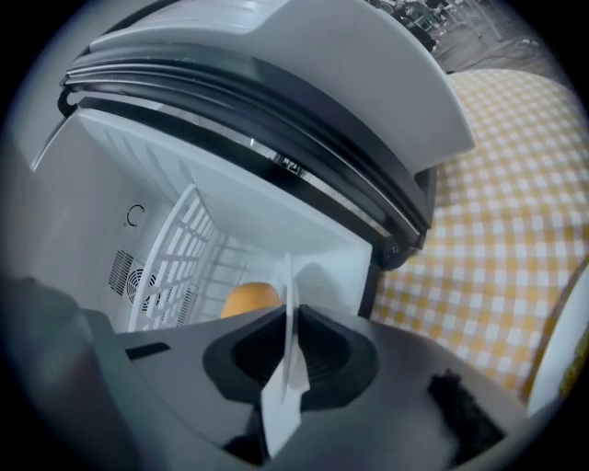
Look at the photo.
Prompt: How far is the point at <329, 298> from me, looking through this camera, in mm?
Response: approx. 142 millimetres

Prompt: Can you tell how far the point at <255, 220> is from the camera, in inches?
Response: approx. 6 inches

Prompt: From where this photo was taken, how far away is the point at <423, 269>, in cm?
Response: approx. 11 centimetres

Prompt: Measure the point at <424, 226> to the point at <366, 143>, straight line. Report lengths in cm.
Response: approx. 9 centimetres

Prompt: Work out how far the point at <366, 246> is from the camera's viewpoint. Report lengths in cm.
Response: approx. 12 centimetres

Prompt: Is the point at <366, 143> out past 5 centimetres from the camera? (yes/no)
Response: yes

